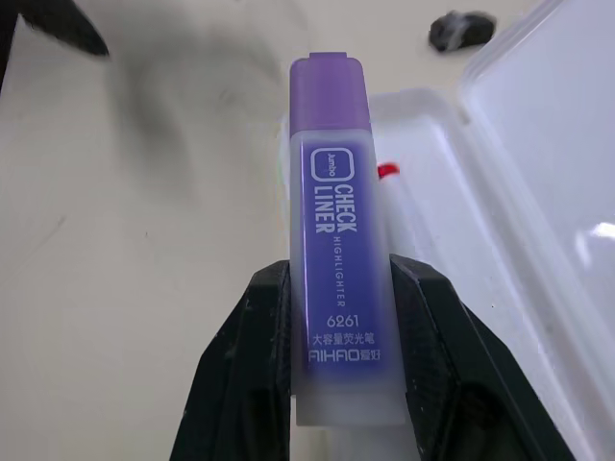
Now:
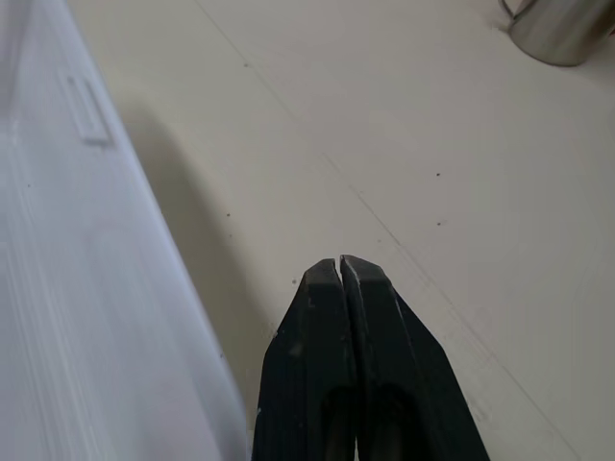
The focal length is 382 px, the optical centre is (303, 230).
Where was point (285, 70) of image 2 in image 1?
out of view
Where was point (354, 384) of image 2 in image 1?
on the gripper
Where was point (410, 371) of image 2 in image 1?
on the gripper
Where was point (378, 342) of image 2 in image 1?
on the gripper
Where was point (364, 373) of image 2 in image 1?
on the gripper
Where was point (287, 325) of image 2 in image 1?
on the gripper
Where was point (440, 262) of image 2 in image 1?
out of view
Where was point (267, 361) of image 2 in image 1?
on the gripper
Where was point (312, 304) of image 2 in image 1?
on the gripper
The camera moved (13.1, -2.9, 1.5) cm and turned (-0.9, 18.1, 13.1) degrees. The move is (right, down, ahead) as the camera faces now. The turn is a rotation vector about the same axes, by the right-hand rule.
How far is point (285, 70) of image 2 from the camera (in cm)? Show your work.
In image 1: out of view, so can't triangulate
Estimated depth ≈ 29.4 cm
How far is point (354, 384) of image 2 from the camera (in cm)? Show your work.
In image 1: it moves with the camera, so can't triangulate
Estimated depth ≈ 6.0 cm
